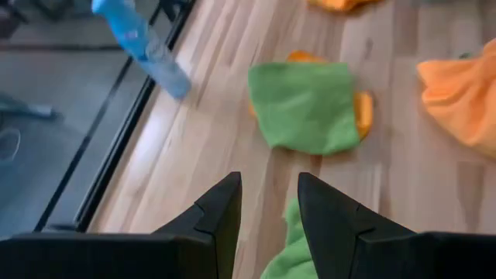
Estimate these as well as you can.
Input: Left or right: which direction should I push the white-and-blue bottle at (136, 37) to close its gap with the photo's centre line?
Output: right
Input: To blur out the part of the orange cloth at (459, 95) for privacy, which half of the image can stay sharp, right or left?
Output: left
